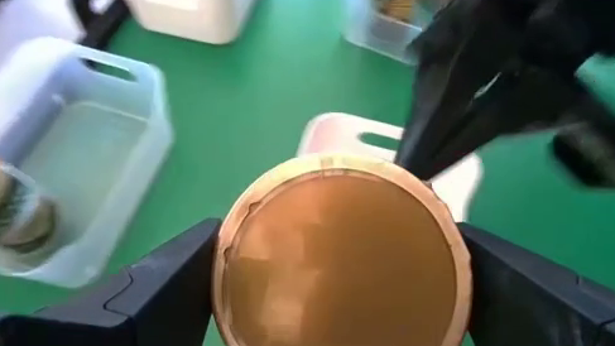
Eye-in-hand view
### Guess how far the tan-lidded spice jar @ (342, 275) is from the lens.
0.088 m.

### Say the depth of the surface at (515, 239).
About 0.378 m from the camera.

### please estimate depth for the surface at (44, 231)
The depth is 0.321 m.

